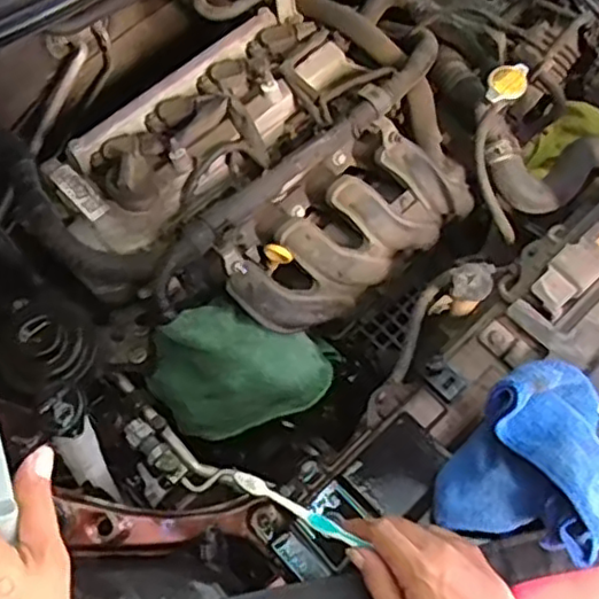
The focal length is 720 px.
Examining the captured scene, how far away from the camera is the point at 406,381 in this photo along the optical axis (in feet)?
2.53

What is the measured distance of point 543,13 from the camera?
86.4 cm

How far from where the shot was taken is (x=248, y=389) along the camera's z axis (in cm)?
77.5

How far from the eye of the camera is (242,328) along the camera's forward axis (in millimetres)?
761

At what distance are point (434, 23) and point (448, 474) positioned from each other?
1.793 feet

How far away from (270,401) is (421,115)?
1.250 feet

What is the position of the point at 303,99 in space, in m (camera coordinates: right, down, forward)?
(0.005, -0.233, 0.831)

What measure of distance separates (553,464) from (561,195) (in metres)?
0.40

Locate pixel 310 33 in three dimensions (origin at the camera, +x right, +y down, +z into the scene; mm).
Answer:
(13, -324, 866)

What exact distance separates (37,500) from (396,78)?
24.90 inches

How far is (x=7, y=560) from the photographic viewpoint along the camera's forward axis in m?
0.34

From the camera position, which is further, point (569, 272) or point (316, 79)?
point (316, 79)

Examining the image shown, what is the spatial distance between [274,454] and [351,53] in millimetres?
539

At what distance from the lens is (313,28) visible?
0.87 meters

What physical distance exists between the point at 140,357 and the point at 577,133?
754 millimetres

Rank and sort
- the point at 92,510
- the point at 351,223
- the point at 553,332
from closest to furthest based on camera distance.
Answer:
the point at 92,510 < the point at 553,332 < the point at 351,223

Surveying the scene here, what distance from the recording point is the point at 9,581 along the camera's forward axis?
0.34 meters

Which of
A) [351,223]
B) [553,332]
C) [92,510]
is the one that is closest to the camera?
[92,510]

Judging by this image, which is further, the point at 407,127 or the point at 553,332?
the point at 407,127

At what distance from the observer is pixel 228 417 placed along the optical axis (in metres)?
0.82

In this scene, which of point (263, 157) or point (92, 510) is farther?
point (263, 157)

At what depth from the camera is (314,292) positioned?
80.1 cm

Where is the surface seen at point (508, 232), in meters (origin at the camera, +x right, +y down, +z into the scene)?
(0.229, -0.074, 0.803)
